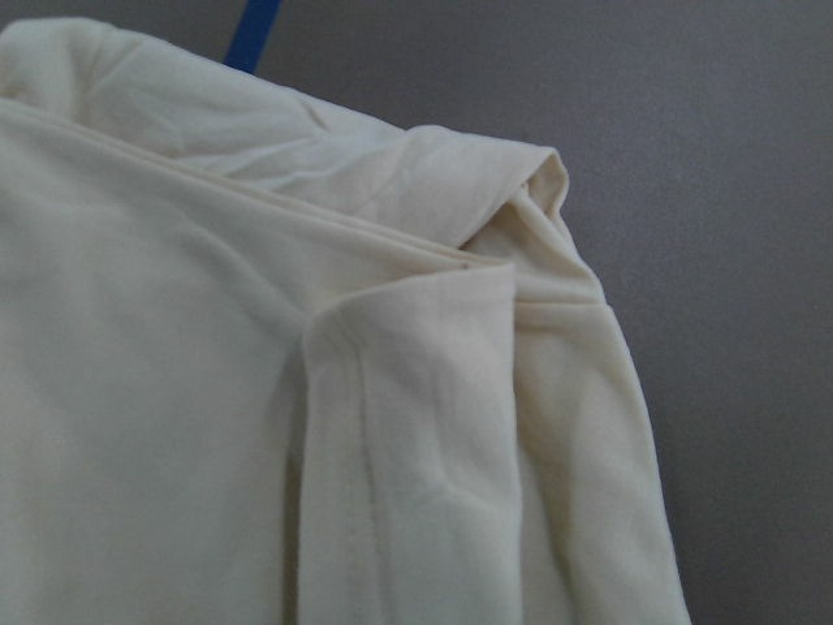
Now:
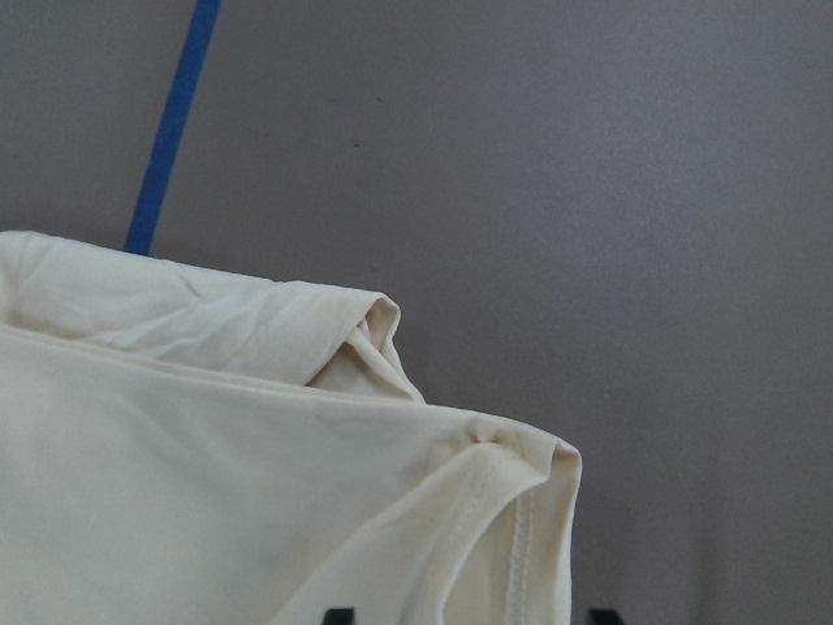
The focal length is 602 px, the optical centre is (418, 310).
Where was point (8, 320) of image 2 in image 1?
[75, 122]
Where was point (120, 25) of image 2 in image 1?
out of view
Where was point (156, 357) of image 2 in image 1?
[269, 189]
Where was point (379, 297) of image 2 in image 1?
[551, 153]
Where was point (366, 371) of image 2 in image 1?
[525, 245]
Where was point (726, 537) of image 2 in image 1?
out of view
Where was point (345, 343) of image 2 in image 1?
[508, 203]
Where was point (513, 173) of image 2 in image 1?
[697, 47]
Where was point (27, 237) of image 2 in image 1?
[110, 28]
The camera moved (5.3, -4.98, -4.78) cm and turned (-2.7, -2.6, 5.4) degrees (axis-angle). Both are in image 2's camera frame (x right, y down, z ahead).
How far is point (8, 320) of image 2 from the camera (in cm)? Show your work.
Match in image 1: (75, 122)
Lens distortion: small
Corrected for the turn = (75, 122) rotated by (2.7, 2.6, -5.4) degrees = (89, 127)
Shift in y = 127 − 320 = -193 px
Pixels from centre = 127 − 310 = -183 px
Depth = (focal length × move down − pixels from centre × move ahead) ÷ shift = (602 × (-4.98) − (-183) × (-4.78)) ÷ (-193) = (-2997.96 − 874.74) ÷ (-193) = -3872.7 ÷ (-193) = 20.1 cm
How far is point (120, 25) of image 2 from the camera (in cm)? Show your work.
Match in image 1: out of view, so can't triangulate
Estimated depth ≈ 24.8 cm
